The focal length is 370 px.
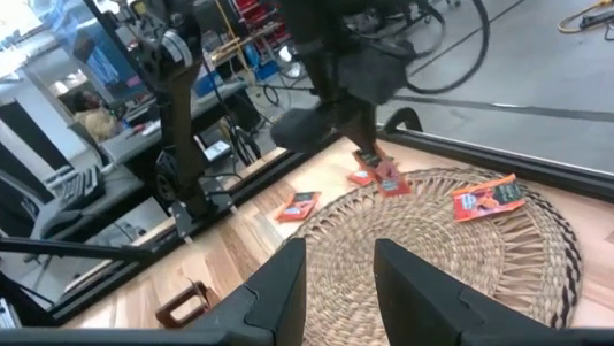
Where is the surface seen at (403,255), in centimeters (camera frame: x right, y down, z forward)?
(2.4, 2.1, 9.3)

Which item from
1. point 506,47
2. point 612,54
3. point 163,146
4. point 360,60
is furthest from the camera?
point 506,47

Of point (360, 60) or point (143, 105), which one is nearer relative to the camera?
point (360, 60)

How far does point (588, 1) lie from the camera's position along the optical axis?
3.420 m

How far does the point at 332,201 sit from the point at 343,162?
5.43 inches

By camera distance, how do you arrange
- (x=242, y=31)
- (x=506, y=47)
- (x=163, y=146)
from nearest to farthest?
(x=163, y=146), (x=506, y=47), (x=242, y=31)

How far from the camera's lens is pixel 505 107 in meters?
2.552

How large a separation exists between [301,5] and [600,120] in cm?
230.5

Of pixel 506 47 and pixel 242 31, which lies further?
pixel 242 31

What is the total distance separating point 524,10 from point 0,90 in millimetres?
5501

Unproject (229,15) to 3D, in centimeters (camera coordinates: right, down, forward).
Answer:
(-105.3, -213.2, 513.8)

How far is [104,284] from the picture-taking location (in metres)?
0.717

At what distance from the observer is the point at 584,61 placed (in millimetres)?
2603

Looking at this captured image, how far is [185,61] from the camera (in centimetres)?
51.4

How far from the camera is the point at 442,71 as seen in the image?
357.9cm

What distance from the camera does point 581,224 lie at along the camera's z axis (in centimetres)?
36.9

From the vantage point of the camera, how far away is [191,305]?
1.623ft

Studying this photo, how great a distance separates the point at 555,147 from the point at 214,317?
233.8 centimetres

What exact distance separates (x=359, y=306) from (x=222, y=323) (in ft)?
1.222

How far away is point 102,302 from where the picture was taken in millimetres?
697

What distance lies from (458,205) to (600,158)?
178.6 cm

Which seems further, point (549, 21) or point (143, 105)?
point (549, 21)

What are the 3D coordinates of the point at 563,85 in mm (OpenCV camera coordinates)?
(1682, -571, 2455)
